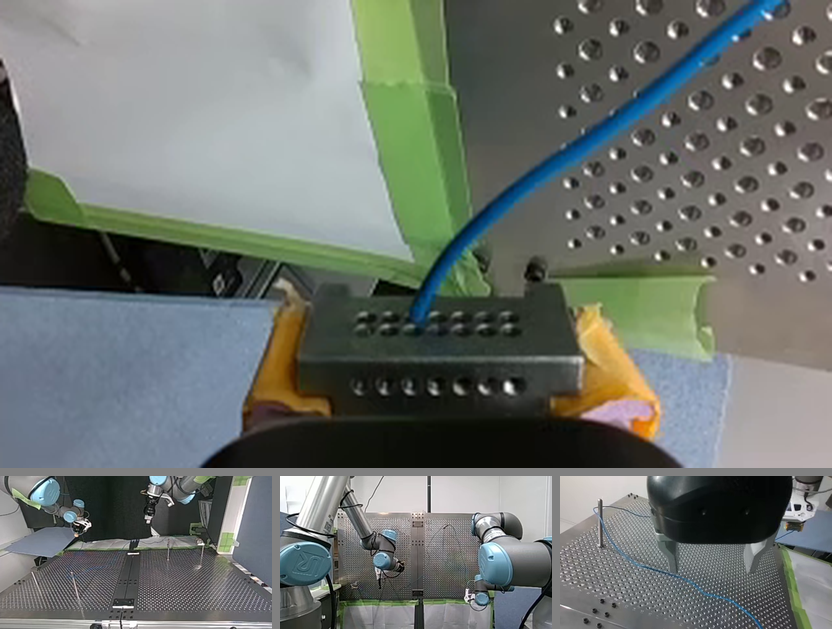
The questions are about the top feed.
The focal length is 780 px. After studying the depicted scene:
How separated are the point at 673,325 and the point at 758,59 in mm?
140

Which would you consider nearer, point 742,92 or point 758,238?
point 742,92

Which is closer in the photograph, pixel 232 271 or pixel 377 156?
pixel 377 156

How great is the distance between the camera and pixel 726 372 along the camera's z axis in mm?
428

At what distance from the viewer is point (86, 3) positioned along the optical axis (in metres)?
0.385

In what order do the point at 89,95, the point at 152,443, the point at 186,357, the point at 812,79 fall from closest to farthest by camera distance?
the point at 812,79
the point at 89,95
the point at 186,357
the point at 152,443

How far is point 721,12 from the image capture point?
0.876ft

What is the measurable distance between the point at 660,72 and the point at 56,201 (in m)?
0.415

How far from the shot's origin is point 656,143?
1.032 feet

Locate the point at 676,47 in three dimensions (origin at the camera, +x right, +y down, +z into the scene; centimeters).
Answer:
(9.3, -6.7, 28.0)

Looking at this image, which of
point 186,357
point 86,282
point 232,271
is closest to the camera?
point 186,357

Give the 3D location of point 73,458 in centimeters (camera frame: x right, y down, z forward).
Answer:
(-26.5, 17.5, 61.6)

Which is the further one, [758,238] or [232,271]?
[232,271]

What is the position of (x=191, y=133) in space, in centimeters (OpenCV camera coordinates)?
(-12.0, -5.4, 42.2)

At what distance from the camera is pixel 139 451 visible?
1.943 feet

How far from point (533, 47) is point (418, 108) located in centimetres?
6.4

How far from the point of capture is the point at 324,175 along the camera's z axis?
1.326 feet

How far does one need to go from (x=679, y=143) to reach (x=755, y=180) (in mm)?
35

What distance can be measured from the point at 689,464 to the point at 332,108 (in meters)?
0.313

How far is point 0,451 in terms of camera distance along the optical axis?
0.623m

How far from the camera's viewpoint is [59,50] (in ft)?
1.401

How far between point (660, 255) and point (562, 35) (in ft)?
0.414

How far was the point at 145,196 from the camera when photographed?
490mm
